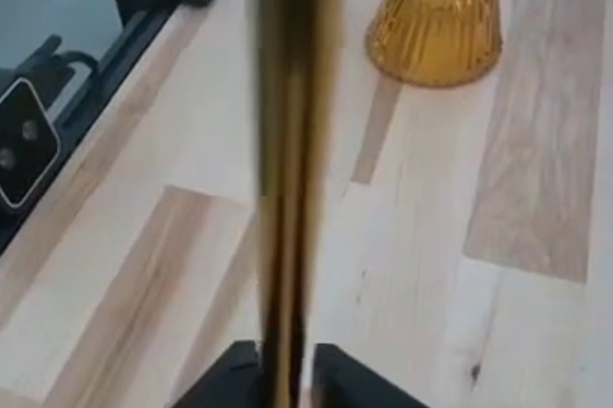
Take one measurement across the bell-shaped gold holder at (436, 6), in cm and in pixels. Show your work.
Physical span ~ 5.7 cm
Opposite edges: (379, 9), (499, 9)
Apparent span = 499 - 379 = 120 px
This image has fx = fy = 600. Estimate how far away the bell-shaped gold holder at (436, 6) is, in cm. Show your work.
Depth = focal length * physical span / apparent span = 600 * 5.7 / 120 = 28.5 cm
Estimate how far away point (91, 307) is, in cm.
24.0
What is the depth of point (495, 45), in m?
0.298
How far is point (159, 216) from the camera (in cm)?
26.3
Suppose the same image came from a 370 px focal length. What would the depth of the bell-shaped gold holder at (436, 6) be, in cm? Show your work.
Depth = focal length * physical span / apparent span = 370 * 5.7 / 120 = 17.6 cm
